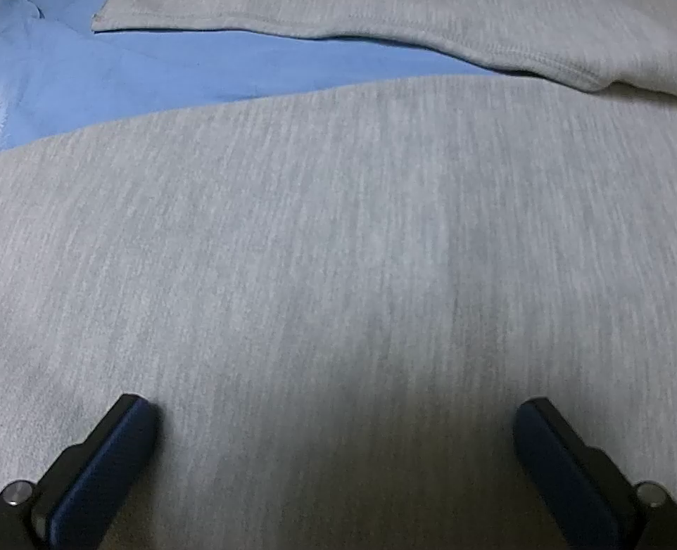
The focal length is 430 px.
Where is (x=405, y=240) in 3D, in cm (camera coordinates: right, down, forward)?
(1.9, -1.0, 12.4)

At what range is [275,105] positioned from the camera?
15.2 centimetres

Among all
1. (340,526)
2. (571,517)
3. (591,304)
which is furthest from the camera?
(591,304)

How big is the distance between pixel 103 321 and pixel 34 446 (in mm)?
45

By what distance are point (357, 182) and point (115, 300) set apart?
0.083 metres

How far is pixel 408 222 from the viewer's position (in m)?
0.126

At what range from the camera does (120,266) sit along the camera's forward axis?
0.123 m

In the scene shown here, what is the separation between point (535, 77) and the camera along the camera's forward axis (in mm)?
162

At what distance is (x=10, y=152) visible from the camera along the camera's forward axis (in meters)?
0.149

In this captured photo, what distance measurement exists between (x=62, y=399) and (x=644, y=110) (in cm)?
25.2

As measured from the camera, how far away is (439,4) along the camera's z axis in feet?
0.603

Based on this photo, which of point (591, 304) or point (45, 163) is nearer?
point (591, 304)

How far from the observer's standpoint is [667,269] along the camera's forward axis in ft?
0.383

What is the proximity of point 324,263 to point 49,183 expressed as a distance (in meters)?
0.115

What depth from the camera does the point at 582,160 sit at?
0.137 metres

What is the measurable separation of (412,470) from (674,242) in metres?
0.121

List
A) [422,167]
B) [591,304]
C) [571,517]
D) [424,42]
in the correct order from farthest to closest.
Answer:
[424,42] → [422,167] → [591,304] → [571,517]

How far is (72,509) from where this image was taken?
62 mm

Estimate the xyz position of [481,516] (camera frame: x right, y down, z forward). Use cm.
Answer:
(3.6, 6.0, 9.0)

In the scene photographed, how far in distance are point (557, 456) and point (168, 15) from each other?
268 millimetres

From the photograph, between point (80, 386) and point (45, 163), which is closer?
point (80, 386)

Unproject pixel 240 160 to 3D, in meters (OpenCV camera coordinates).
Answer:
(-0.033, -0.039, 0.140)
